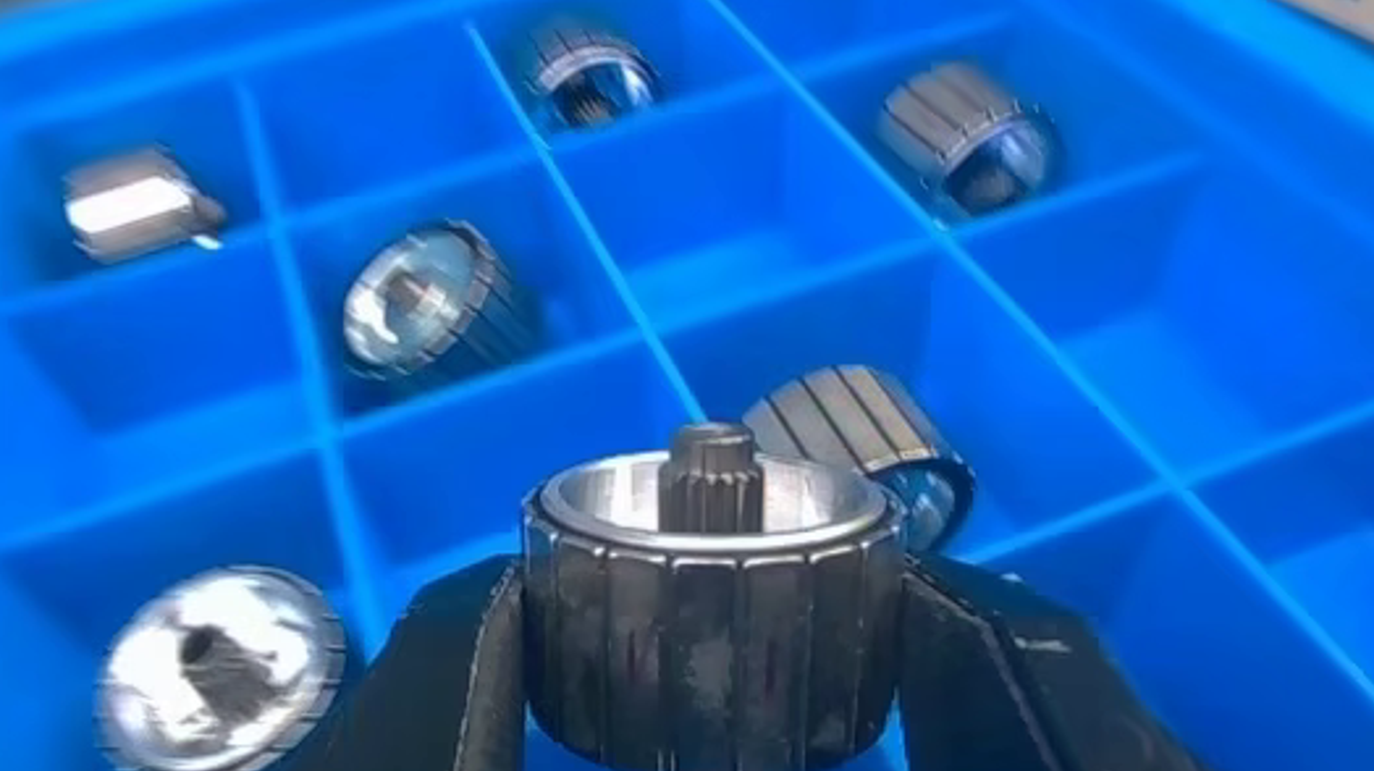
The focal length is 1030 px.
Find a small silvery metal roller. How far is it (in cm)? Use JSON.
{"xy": [848, 418], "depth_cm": 14.6}
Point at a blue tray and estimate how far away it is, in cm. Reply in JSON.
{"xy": [1176, 357], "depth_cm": 18.4}
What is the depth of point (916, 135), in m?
0.193
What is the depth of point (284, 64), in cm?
21.8
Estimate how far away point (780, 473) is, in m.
0.115
